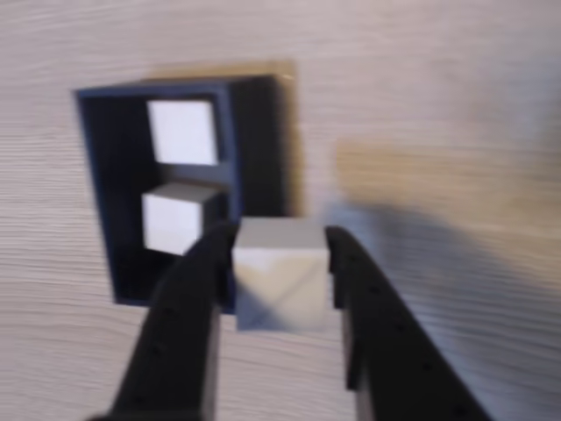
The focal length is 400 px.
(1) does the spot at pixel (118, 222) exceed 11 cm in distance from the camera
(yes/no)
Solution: Yes
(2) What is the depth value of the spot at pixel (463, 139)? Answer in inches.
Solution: 6.0 in
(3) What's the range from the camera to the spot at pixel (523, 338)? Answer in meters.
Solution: 0.161 m
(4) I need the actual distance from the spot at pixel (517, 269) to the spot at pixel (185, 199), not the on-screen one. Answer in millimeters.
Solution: 155 mm
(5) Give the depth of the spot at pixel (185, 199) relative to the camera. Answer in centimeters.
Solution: 16.4 cm
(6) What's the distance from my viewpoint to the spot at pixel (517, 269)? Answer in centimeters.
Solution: 15.7 cm
